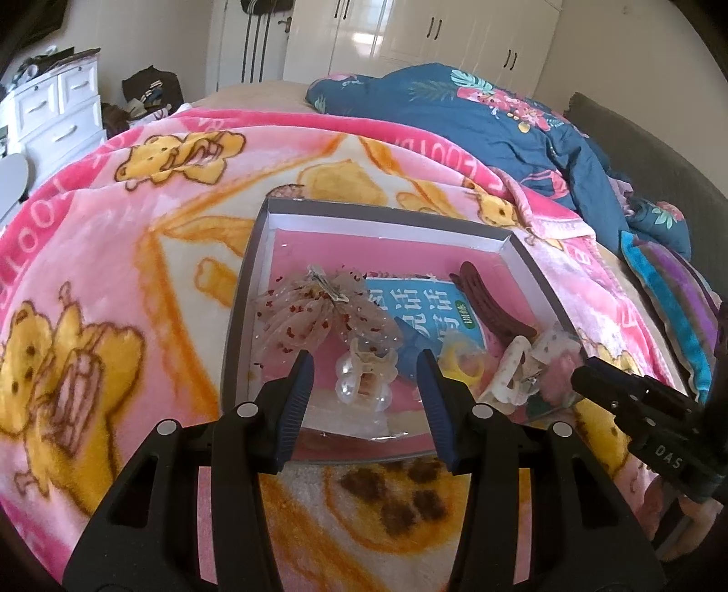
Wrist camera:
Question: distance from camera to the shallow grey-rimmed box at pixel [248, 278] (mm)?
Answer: I'd say 197 mm.

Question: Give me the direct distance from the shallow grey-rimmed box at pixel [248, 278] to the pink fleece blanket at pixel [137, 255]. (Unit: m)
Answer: Just about 0.138 m.

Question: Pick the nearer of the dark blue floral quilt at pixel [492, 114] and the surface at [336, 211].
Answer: The surface at [336, 211] is closest.

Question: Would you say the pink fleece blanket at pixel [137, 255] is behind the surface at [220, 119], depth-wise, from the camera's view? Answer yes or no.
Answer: No.

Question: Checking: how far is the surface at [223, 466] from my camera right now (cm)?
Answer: 5.1 cm from the camera.

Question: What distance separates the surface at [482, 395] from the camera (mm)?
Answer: Approximately 181 mm.

